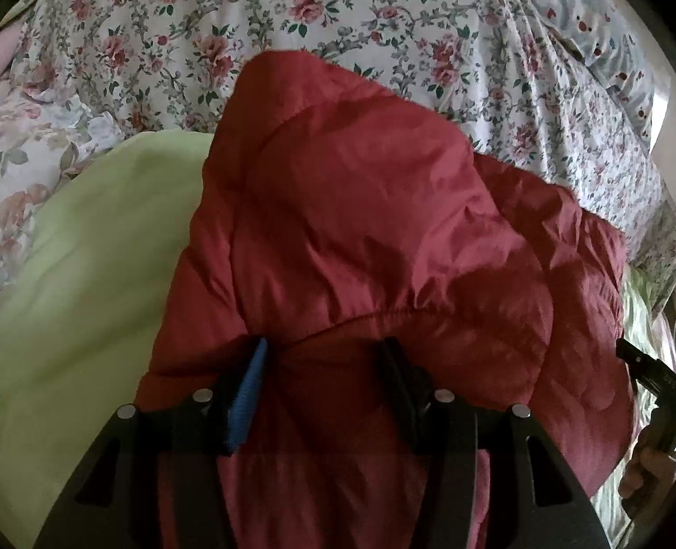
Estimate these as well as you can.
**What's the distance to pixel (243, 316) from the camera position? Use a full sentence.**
Pixel (243, 316) sits 111 mm from the camera.

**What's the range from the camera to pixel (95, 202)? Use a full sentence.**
In this image, the depth of pixel (95, 202) is roughly 176 mm.

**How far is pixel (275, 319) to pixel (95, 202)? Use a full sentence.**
The distance separating pixel (275, 319) and pixel (95, 202) is roughly 232 mm.

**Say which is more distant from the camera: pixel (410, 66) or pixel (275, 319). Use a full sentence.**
Between pixel (410, 66) and pixel (275, 319), the object deeper in the scene is pixel (410, 66).

